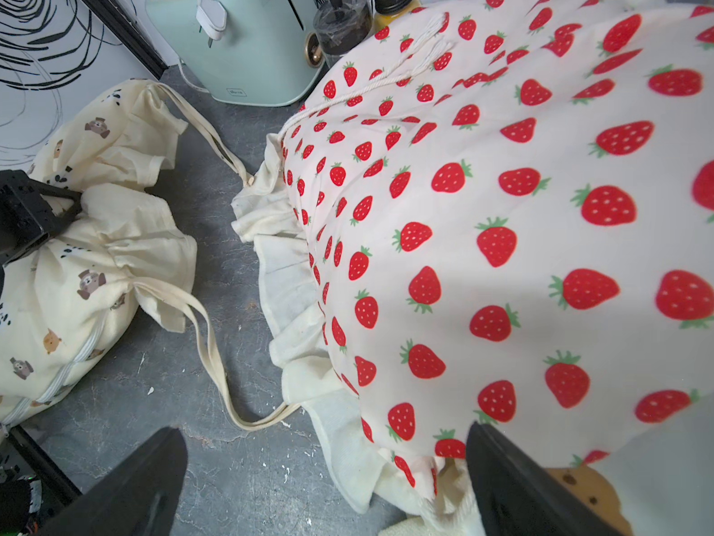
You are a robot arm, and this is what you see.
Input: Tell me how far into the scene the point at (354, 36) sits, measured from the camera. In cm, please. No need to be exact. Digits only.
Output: 33
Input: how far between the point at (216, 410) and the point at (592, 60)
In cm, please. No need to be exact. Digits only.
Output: 42
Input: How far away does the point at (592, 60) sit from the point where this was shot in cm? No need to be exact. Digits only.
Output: 18
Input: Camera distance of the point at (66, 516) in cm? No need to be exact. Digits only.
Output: 5
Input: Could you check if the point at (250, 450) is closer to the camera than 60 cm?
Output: yes
